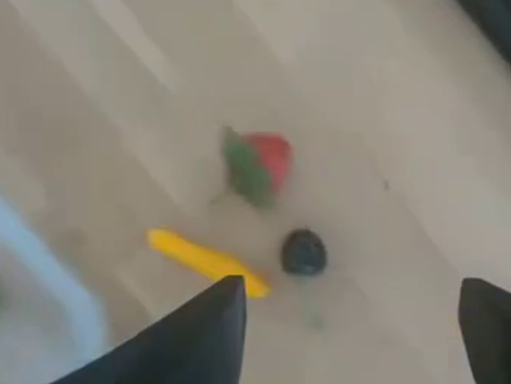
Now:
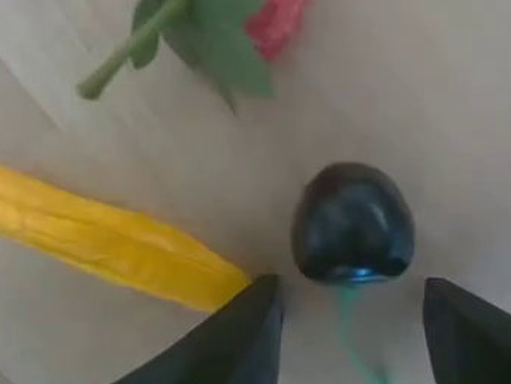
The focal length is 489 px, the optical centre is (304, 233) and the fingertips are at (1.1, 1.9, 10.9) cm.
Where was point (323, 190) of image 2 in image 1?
[292, 239]
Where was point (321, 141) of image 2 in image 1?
[294, 223]
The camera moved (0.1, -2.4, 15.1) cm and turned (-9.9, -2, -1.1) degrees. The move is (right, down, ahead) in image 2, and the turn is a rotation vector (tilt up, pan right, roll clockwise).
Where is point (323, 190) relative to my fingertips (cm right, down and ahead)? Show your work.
In image 1: (292, 239)
Lens distortion: too large to triangulate
Depth ~ 10.0 cm
Right of the camera = (x - centre x) * depth / focal length = (323 - 304) * 10.0 / 489 = 0.4 cm
Down from the camera = (y - centre y) * depth / focal length = (190 - 233) * 10.0 / 489 = -0.9 cm
Offset = (right, down, depth) - fingertips = (0.4, -0.9, 10.0) - (1.1, 1.9, 10.9) = (-0.7, -2.8, -0.9) cm
Is that point where the fingertips would close? no
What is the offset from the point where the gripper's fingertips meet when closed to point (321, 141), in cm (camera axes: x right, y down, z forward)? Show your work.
In image 1: (294, 223)
Lens distortion: too large to triangulate
Depth ~ 11.3 cm
Right of the camera = (x - centre x) * depth / focal length = (321 - 304) * 11.3 / 489 = 0.4 cm
Down from the camera = (y - centre y) * depth / focal length = (141 - 233) * 11.3 / 489 = -2.1 cm
Offset = (right, down, depth) - fingertips = (0.4, -2.1, 11.3) - (1.1, 1.9, 10.9) = (-0.7, -4.0, 0.4) cm
Is that point where the fingertips would close? no
